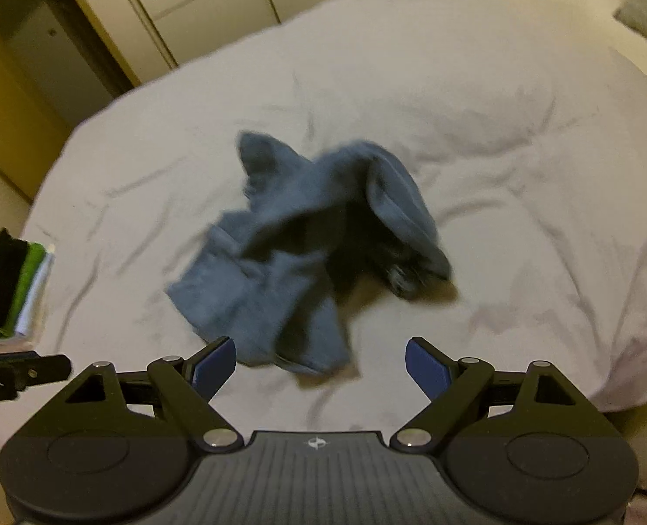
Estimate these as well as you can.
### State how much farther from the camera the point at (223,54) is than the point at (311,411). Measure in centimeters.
53.5 cm

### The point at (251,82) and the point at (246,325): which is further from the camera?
The point at (251,82)

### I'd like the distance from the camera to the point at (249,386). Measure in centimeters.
33.7 cm

